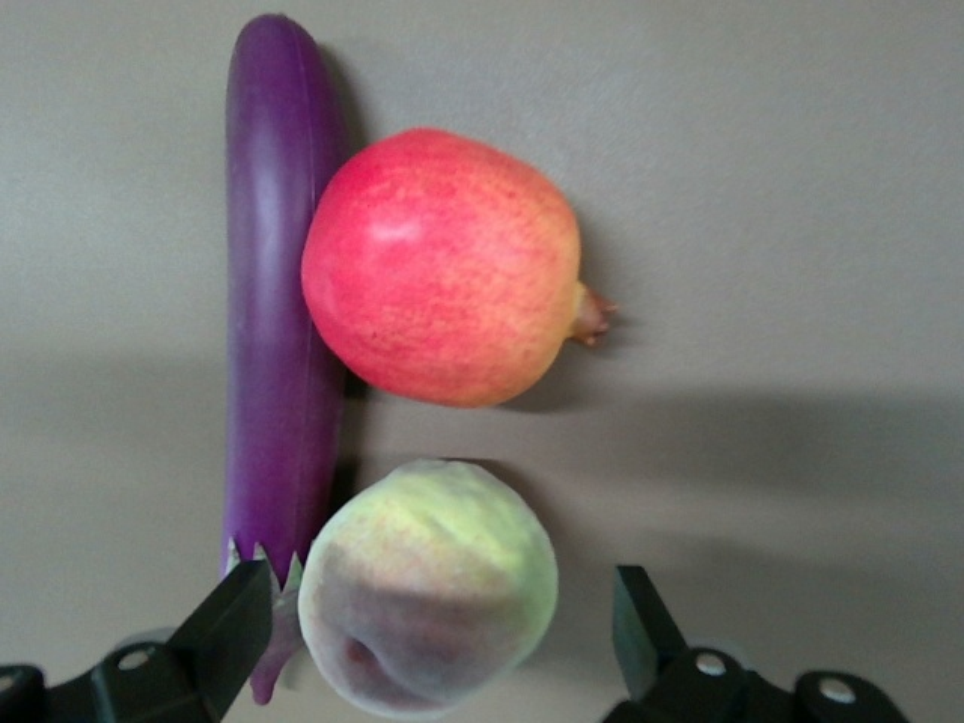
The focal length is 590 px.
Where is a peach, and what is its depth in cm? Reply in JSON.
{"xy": [430, 586], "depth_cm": 15.3}
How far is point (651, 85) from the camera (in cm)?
18.4
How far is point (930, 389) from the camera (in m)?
0.173
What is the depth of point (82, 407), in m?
0.248
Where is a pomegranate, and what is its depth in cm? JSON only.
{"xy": [446, 294], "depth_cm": 13.5}
